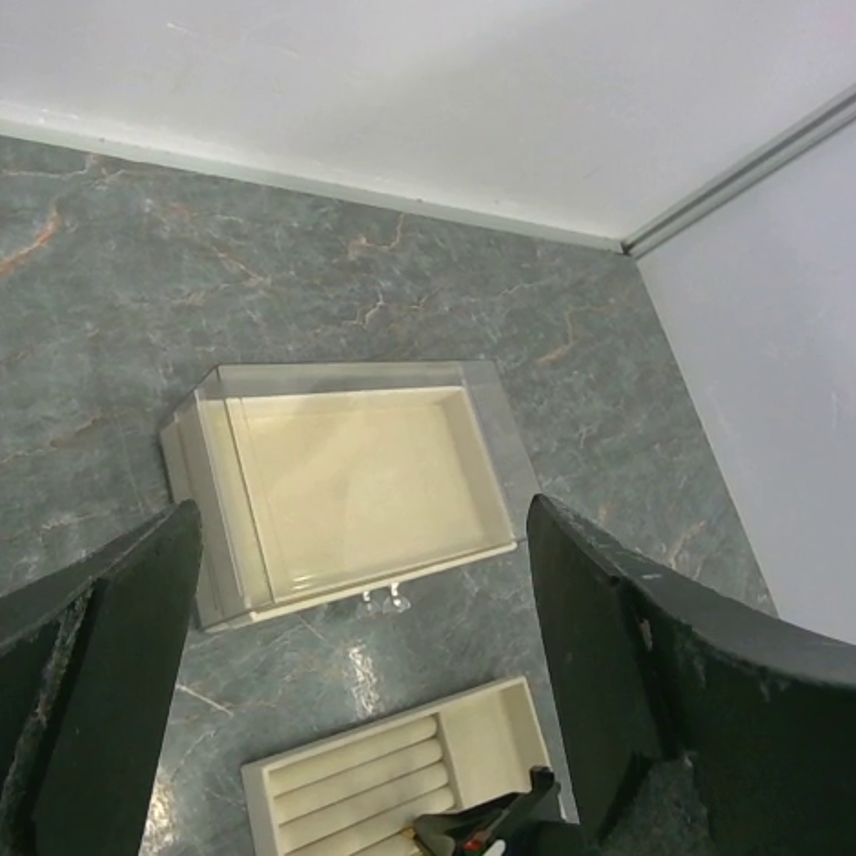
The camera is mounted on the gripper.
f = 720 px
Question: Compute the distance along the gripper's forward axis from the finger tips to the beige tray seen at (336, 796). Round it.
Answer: 2 centimetres.

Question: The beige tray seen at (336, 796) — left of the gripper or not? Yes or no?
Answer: Yes.

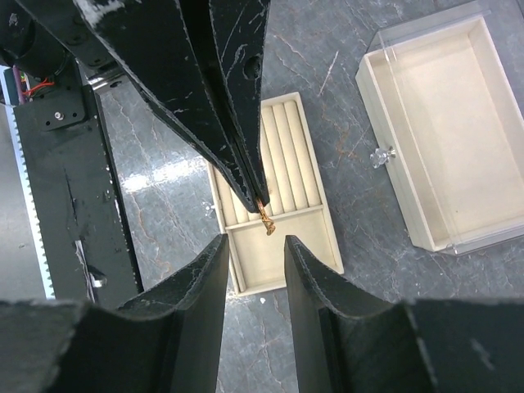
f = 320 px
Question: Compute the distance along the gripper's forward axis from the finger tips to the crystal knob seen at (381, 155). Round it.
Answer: 19 centimetres.

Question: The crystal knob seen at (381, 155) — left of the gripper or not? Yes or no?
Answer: No.

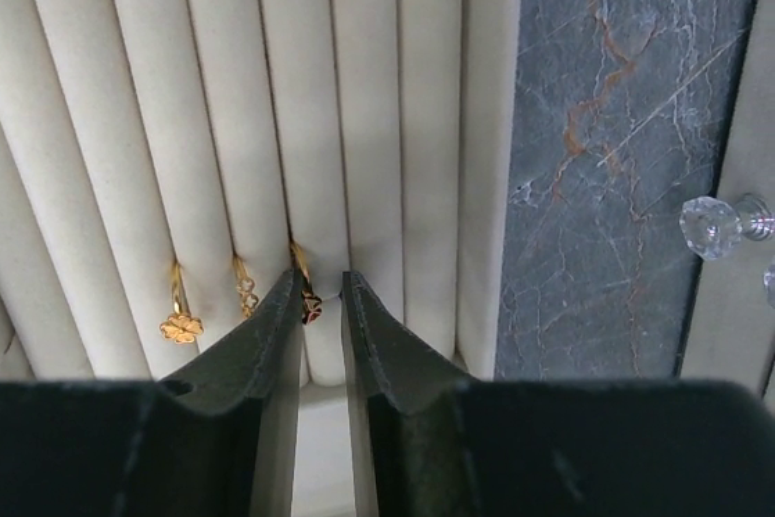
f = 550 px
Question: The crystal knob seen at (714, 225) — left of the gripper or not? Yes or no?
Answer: No.

